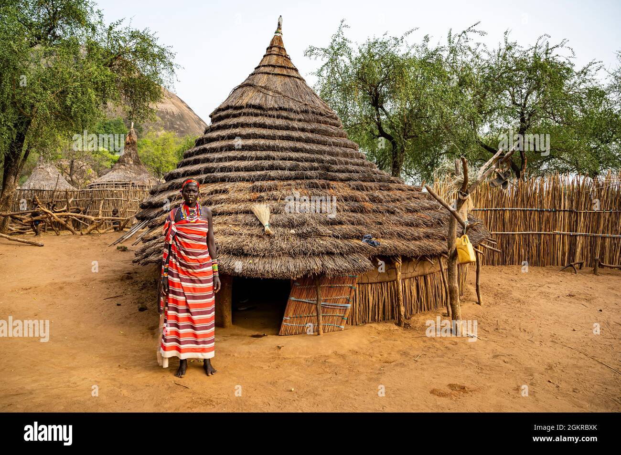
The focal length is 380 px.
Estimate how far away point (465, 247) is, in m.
4.94
